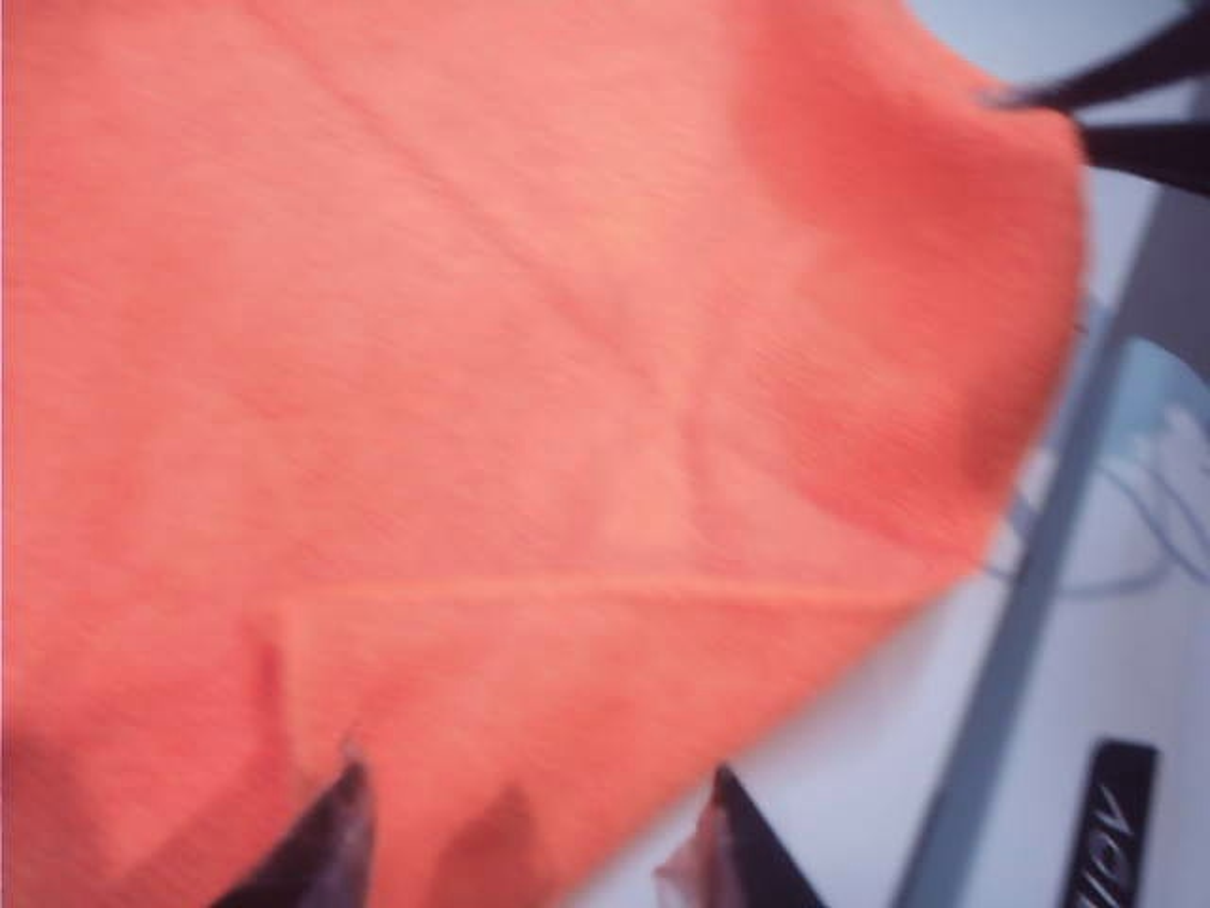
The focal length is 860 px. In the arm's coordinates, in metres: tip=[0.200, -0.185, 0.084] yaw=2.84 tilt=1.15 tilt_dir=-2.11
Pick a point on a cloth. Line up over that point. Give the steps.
Cloth: at (490, 377)
Where the gripper would land: (403, 860)
Offset right in the picture: about 0.005 m
Offset up in the picture: about 0.099 m
Picture right, in the arm's axes = (cos(yaw), sin(yaw)) = (cos(2.84), sin(2.84)) = (-0.955, 0.297)
Picture up, in the arm's axes = (-sin(yaw), cos(yaw)) = (-0.297, -0.955)
Move = offset right * picture right + offset up * picture up = 0.005 * (-0.955, 0.297) + 0.099 * (-0.297, -0.955) = (-0.034, -0.093) m
New position = tip + move = (0.200, -0.185) + (-0.034, -0.093) = (0.166, -0.278) m
Length of the move = sqrt((-0.034)^2 + (-0.093)^2) = 0.099 m
Lined up already (within 0.02 m)? 0.099 >= 0.02, so no
